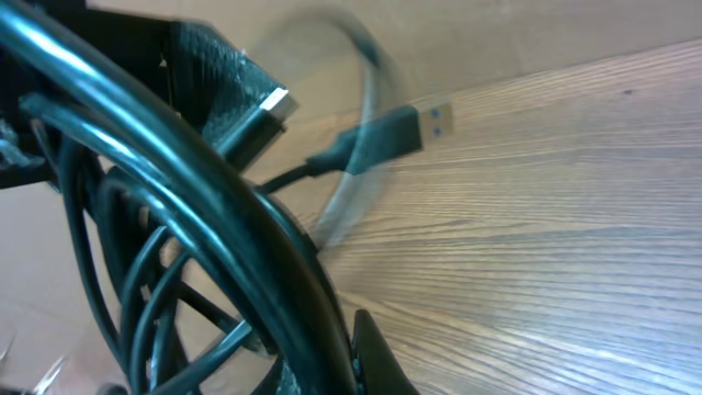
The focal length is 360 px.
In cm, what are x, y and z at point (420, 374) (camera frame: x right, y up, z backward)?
(7.4, -18.2, -36.0)

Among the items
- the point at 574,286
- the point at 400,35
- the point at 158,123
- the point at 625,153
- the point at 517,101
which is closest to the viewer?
the point at 158,123

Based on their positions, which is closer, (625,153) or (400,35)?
(625,153)

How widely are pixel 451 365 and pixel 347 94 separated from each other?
1.705 ft

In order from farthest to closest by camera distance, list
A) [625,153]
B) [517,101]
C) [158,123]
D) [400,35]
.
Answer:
[400,35]
[517,101]
[625,153]
[158,123]

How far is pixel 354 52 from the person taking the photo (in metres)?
0.607

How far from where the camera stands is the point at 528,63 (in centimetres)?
50.9

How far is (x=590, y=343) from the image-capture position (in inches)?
11.78

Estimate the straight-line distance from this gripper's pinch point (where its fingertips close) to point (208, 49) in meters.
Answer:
0.129

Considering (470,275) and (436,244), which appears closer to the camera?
(470,275)

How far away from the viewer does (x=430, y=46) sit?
546 millimetres

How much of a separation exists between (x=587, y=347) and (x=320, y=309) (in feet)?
1.093

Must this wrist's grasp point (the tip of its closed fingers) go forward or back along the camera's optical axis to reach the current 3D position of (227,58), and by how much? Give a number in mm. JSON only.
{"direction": "forward", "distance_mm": 53}

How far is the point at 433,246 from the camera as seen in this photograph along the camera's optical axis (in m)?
0.442

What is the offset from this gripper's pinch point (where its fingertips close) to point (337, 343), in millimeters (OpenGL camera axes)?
(-2, 9, 32)

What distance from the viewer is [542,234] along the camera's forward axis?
376mm

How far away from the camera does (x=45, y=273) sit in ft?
2.575

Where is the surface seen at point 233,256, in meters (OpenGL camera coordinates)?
(-0.018, -0.010, -0.057)

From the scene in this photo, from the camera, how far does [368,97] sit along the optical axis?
688mm

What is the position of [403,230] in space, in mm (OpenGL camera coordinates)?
(74, -47, -482)

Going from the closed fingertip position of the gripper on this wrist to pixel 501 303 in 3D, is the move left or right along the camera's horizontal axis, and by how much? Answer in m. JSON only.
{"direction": "right", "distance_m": 0.156}

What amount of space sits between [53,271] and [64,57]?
98.7 cm

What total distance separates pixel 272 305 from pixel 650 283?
0.368 meters

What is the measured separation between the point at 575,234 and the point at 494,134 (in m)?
0.187

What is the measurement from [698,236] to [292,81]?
0.657 m

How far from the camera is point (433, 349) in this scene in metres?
0.368

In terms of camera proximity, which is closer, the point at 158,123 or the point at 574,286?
the point at 158,123
